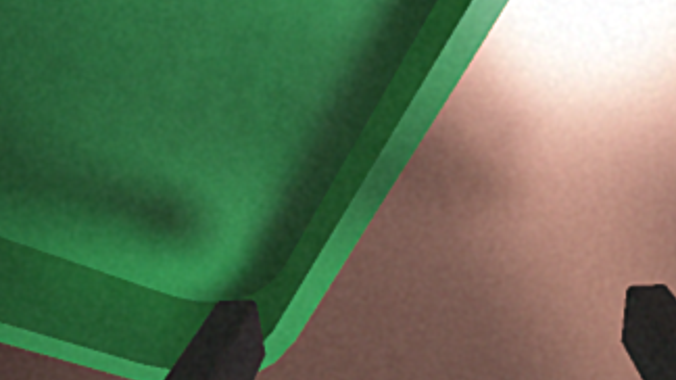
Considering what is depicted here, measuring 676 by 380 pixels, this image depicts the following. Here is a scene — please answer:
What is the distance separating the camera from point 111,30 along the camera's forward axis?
141 mm

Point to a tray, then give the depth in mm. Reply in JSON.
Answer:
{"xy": [117, 78], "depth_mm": 146}

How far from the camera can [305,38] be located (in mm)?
140

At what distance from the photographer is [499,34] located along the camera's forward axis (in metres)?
0.140

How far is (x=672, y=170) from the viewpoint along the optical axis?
0.155 meters

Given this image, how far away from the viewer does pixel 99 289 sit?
0.548ft

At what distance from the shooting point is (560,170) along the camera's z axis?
0.156m
